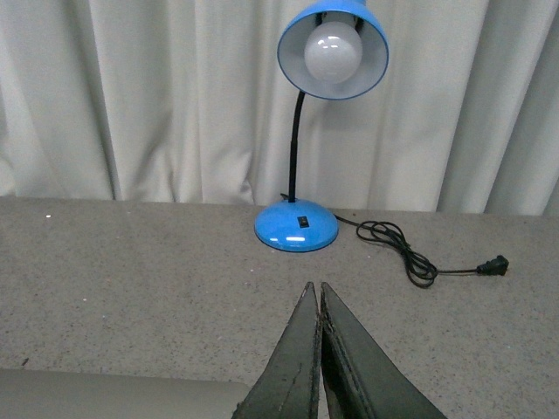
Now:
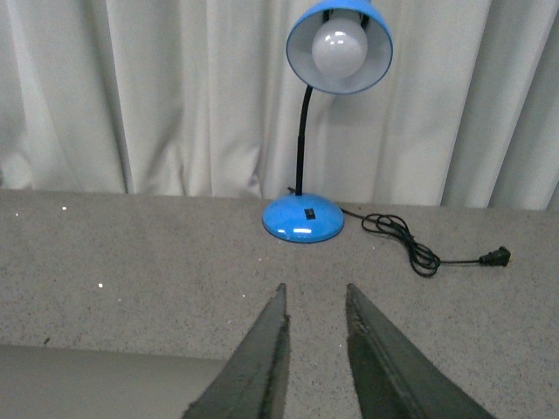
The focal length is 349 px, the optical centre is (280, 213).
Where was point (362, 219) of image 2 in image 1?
[357, 226]
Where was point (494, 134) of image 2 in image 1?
[491, 139]
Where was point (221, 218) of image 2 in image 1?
[212, 226]
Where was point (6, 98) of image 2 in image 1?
out of view
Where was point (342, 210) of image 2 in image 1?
[337, 217]
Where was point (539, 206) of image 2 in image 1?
[535, 211]
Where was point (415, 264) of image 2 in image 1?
[411, 274]
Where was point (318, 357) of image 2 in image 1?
hidden
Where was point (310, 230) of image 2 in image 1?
[303, 239]
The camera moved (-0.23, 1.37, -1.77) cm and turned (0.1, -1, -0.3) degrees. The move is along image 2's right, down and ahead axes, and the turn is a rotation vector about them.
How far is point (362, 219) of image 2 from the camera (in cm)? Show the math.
In image 1: (357, 226)
Lens distortion: small
Corrected for the turn = (357, 226) rotated by (-0.1, 1, 0.3) degrees = (363, 227)
Parallax in y = 227 - 219 = 8 px, too small to triangulate
Depth by eye ≈ 59.9 cm
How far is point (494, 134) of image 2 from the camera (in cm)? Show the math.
In image 1: (491, 139)
Lens distortion: small
Corrected for the turn = (491, 139) rotated by (-0.1, 1, 0.3) degrees = (500, 140)
Parallax in x = 500 - 494 = 6 px, too small to triangulate
Depth by eye ≈ 59.7 cm
